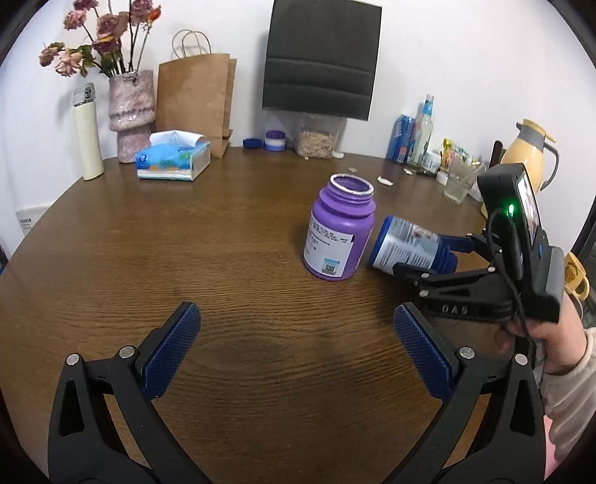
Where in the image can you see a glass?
(460, 182)

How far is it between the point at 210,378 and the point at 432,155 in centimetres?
83.9

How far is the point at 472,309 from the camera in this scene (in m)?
0.12

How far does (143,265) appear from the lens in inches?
8.39

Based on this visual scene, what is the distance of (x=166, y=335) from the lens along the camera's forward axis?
0.07m

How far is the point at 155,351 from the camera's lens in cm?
6.3

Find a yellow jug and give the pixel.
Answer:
(528, 156)

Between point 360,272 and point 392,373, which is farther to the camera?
point 360,272

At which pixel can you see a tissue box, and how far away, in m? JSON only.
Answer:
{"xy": [171, 159], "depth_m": 0.351}

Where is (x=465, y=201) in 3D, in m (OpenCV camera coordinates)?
(0.487, -0.101, 0.523)

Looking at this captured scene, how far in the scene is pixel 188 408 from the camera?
4.51 inches

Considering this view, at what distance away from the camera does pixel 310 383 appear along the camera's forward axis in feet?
0.48

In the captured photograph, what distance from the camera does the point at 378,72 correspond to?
0.51 m

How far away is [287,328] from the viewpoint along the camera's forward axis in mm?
185

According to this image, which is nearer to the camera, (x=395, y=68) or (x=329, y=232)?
(x=329, y=232)

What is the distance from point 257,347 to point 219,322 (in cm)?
4.0

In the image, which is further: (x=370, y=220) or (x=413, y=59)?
(x=413, y=59)

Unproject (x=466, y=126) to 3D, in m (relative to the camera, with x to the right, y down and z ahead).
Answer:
(0.676, -0.438, 0.643)

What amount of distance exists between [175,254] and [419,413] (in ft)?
0.94

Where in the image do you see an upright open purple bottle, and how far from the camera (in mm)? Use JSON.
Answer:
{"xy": [339, 227], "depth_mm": 195}

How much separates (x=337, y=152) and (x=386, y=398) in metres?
0.61
